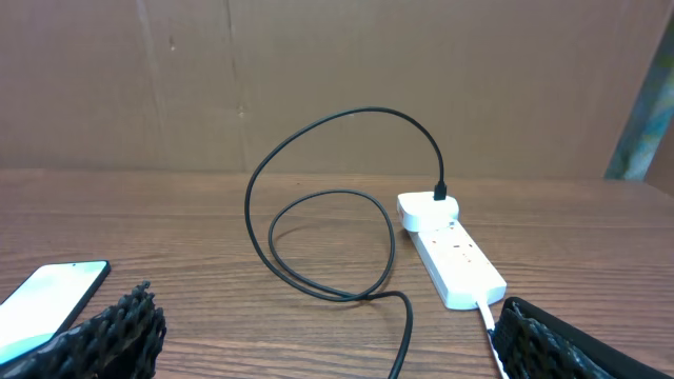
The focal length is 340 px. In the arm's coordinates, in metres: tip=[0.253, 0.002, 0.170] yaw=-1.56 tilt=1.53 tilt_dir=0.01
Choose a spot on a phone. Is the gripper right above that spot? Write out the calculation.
Phone: pixel (40, 308)
Where the gripper would land: below the picture
Offset right in the picture ~ -0.280 m
Offset up in the picture ~ 0.164 m
Picture right, in the arm's axes = (cos(yaw), sin(yaw)) = (cos(-1.56), sin(-1.56)) = (0.011, -1.000)
Picture up, in the arm's axes = (-sin(yaw), cos(yaw)) = (1.000, 0.011)
Move = offset right * picture right + offset up * picture up = -0.280 * (0.011, -1.000) + 0.164 * (1.000, 0.011) = (0.161, 0.282) m
Goal = tip + move = (0.253, 0.002) + (0.161, 0.282) = (0.414, 0.284) m
Distance to move = sqrt(0.161**2 + 0.282**2) = 0.325 m
Lined up (within 0.02 m)? 0.325 >= 0.02, so no
